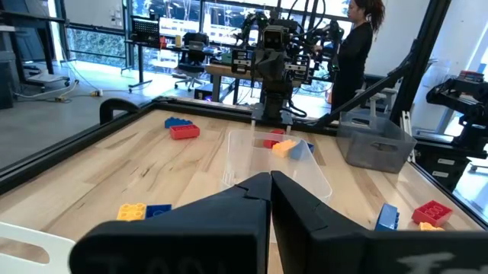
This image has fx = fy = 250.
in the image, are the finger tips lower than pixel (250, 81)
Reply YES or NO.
YES.
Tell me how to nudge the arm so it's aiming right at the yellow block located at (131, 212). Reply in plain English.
Shift it 156 millimeters to the left and 137 millimeters down.
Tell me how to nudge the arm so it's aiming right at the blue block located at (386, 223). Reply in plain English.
Shift it 194 millimeters to the right and 182 millimeters down.
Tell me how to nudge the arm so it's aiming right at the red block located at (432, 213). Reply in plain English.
Shift it 291 millimeters to the right and 193 millimeters down.
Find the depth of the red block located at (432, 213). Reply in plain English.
It's about 397 millimeters away.
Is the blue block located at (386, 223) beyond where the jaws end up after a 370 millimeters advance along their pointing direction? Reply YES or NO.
NO
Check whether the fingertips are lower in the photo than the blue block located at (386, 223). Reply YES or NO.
NO.
